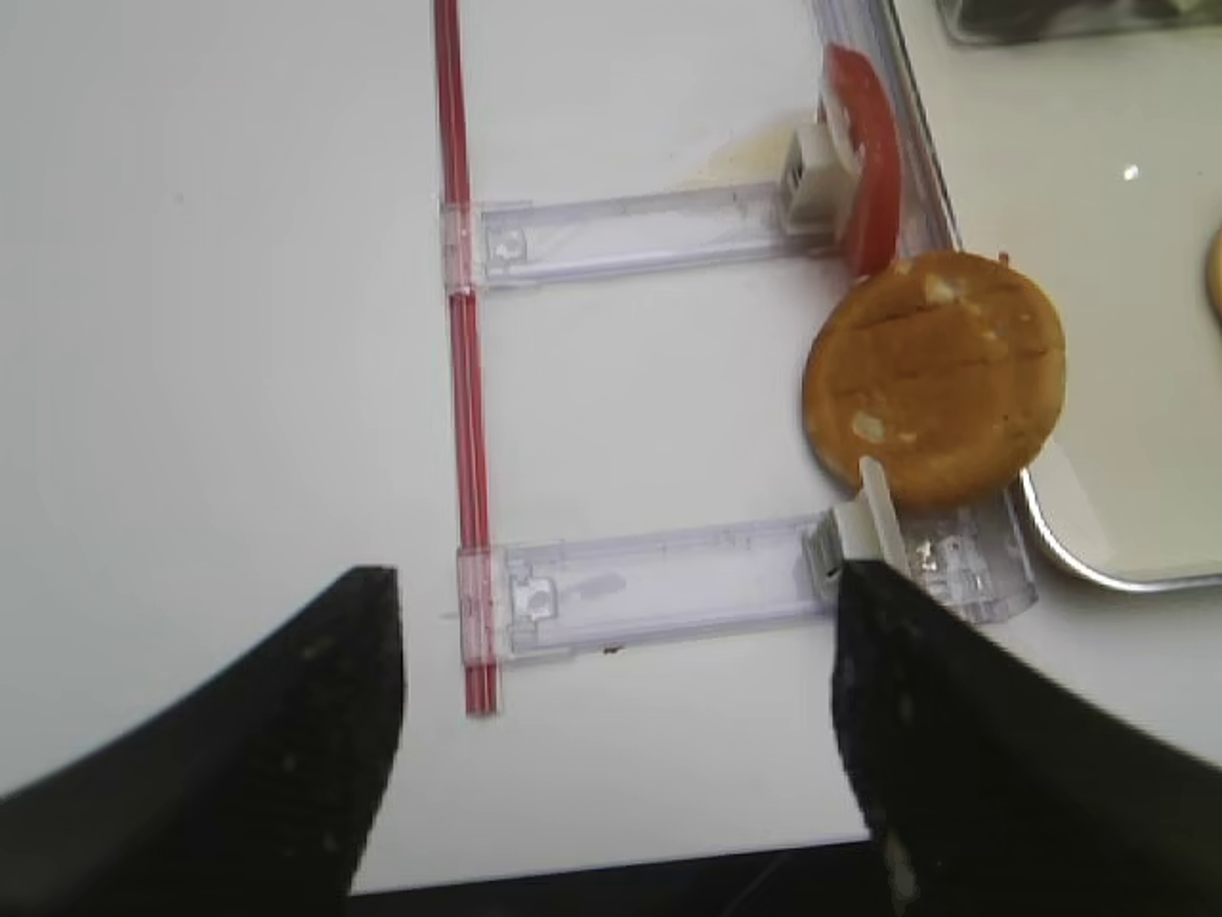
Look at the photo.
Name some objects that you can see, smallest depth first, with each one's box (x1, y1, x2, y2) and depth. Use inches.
brown round patty: [802, 252, 1065, 508]; 11.9 in
red strip: [433, 0, 498, 716]; 12.2 in
red plastic piece: [825, 44, 901, 277]; 12.6 in
clear plastic rail: [458, 478, 1035, 665]; 12.6 in
white tray: [892, 0, 1222, 590]; 14.8 in

